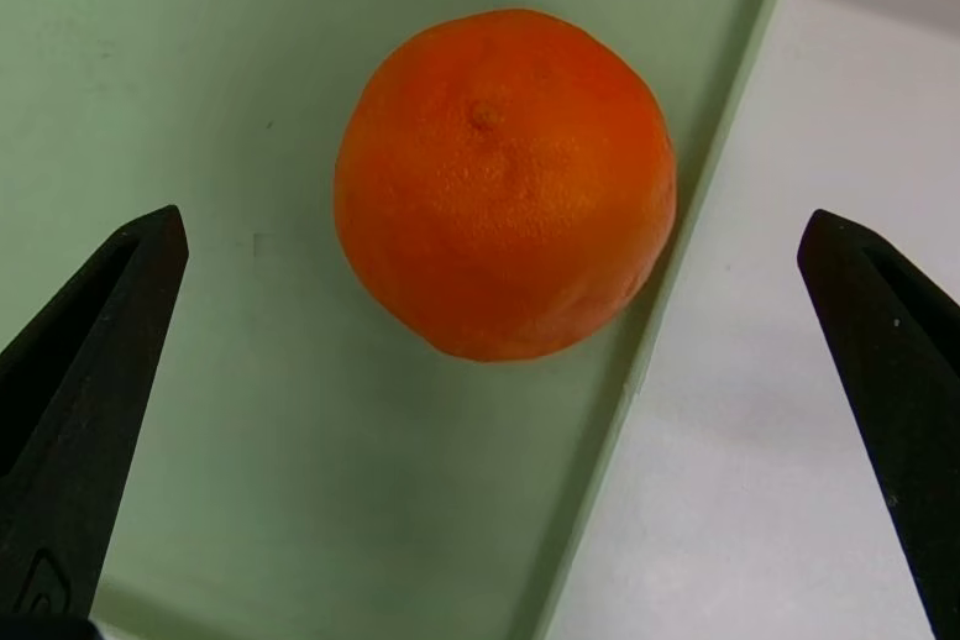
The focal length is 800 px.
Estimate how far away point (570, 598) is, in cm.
21.9
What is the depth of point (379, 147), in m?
0.153
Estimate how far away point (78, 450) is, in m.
0.082
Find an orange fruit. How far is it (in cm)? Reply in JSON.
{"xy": [504, 184], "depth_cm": 14.5}
